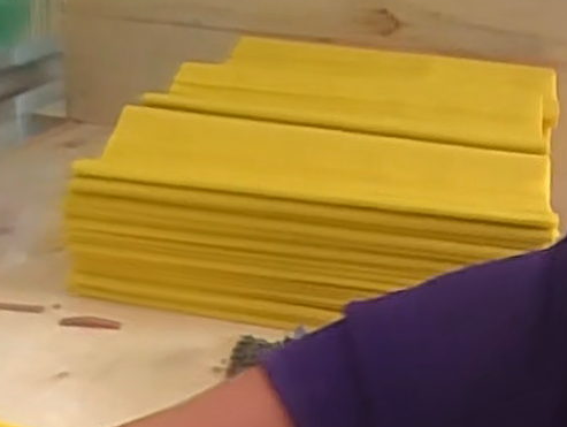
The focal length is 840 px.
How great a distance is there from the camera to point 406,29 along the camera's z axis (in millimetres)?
1039

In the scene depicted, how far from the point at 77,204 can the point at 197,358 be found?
156 millimetres

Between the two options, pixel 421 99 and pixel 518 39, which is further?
pixel 518 39

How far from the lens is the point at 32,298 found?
698 mm

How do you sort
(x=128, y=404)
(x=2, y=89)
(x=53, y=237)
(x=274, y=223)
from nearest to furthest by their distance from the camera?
(x=128, y=404) → (x=274, y=223) → (x=53, y=237) → (x=2, y=89)

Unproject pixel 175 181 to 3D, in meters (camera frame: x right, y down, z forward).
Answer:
(-0.083, -0.025, 0.648)

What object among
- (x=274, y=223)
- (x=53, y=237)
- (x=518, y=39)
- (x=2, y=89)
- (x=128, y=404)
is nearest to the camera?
(x=128, y=404)

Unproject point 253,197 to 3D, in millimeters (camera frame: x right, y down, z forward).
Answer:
(-22, -12, 631)

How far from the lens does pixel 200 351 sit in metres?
0.624

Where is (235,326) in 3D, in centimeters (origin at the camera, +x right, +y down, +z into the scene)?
(-3.8, 8.8, 66.7)

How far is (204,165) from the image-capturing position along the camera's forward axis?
67.6 cm

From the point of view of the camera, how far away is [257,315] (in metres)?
0.670

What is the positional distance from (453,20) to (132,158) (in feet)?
1.770

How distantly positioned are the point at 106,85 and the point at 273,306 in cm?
56.5

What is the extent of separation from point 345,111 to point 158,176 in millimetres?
209

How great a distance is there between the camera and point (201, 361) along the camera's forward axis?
2.010 feet

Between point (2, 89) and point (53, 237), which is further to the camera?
point (2, 89)

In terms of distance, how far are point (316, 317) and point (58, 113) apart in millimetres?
731

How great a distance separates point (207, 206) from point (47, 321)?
156 mm

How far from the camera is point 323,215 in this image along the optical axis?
2.037 feet

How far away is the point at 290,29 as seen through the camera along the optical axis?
113.3cm

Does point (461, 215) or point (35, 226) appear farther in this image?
point (35, 226)

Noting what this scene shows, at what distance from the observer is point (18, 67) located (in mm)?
1217
